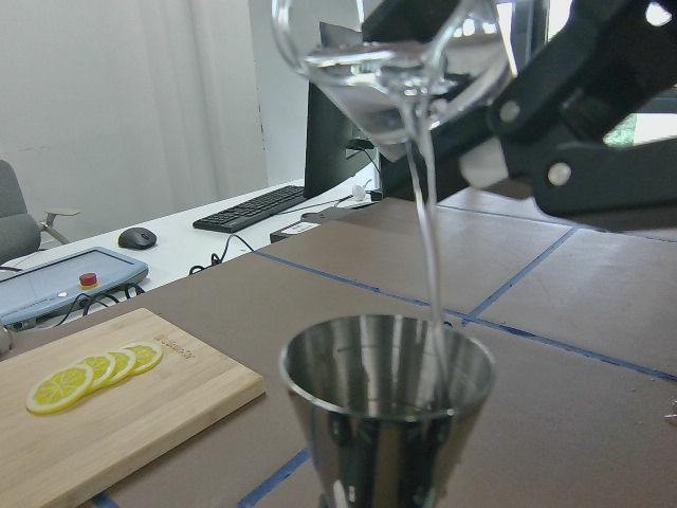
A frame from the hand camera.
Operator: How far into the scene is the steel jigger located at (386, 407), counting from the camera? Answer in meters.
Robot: It's 0.141 meters away.
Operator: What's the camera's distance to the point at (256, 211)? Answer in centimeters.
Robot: I'd estimate 138.4 centimeters.
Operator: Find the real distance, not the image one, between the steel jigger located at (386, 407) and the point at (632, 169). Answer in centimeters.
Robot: Looks like 8.9 centimeters.
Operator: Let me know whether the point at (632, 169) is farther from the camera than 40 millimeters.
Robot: yes
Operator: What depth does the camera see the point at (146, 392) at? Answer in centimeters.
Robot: About 44.5 centimeters.
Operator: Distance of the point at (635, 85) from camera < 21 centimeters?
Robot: yes
